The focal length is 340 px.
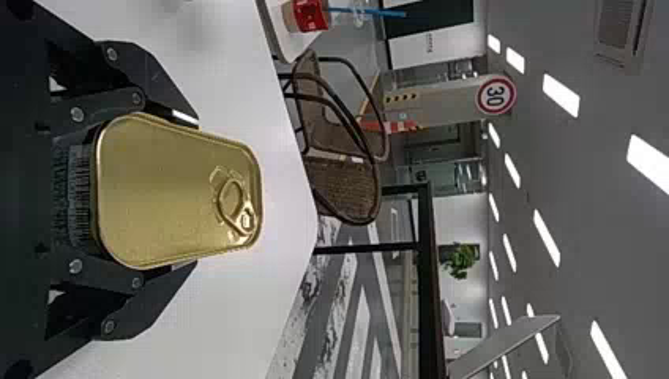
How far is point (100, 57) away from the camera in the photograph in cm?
12.4

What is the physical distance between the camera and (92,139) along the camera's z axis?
4.67 inches
